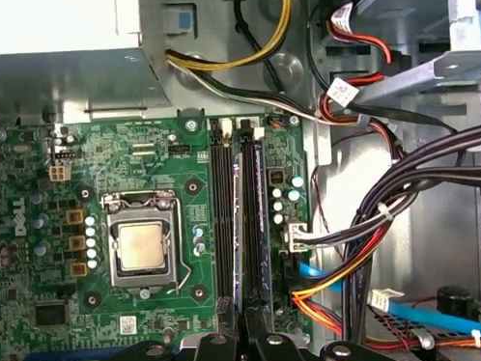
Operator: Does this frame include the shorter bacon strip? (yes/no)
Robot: No.
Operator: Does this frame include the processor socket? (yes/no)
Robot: Yes.
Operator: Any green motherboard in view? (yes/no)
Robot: Yes.
